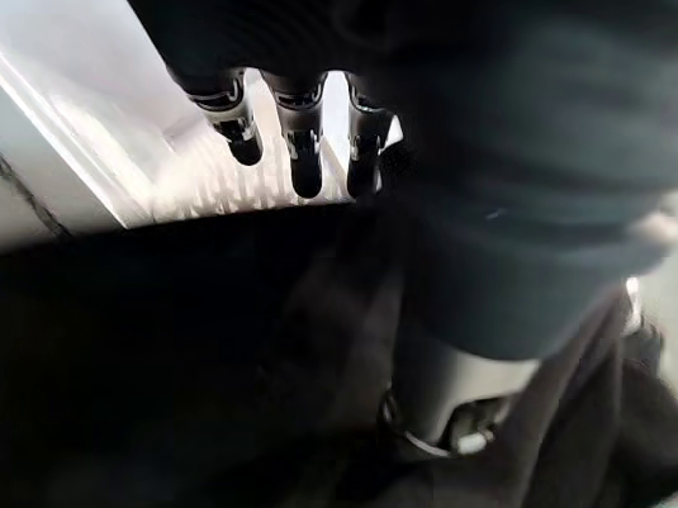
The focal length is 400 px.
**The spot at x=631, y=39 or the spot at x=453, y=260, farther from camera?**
The spot at x=453, y=260

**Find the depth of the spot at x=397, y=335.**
~9.1 cm

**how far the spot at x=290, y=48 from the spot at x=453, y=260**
~5.0 cm

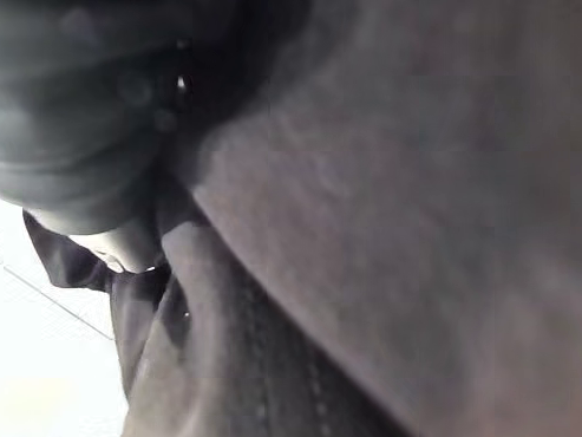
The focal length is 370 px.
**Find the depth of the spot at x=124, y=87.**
~5.9 cm

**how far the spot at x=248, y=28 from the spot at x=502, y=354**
~7.8 cm

